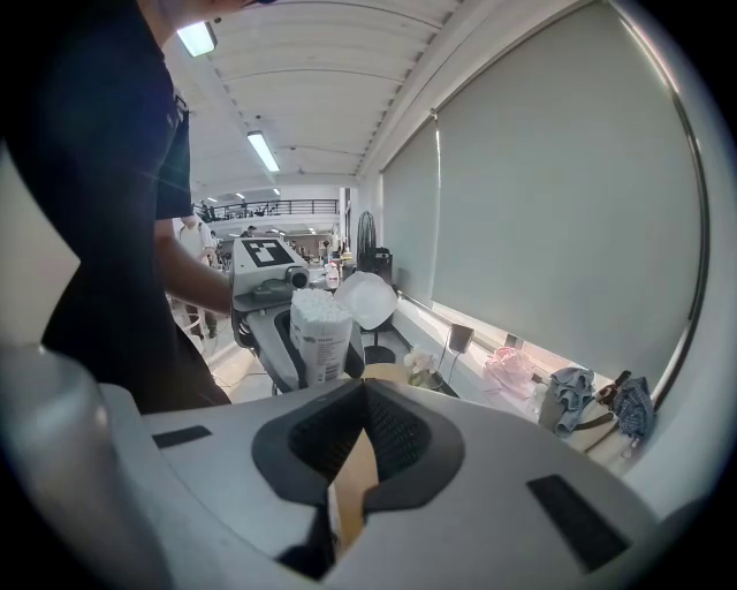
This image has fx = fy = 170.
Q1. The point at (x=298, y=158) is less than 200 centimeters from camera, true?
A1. no

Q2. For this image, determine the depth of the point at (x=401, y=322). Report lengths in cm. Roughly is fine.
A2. I'd estimate 210 centimeters.

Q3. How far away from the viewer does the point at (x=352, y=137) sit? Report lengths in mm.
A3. It's 2184 millimeters away.

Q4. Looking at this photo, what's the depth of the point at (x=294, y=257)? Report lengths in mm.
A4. The point at (x=294, y=257) sits about 216 millimeters away.

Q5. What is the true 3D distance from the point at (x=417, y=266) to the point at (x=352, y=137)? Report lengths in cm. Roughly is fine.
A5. It comes to 229 centimeters.

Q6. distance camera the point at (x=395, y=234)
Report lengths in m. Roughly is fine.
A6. The depth is 2.53 meters.

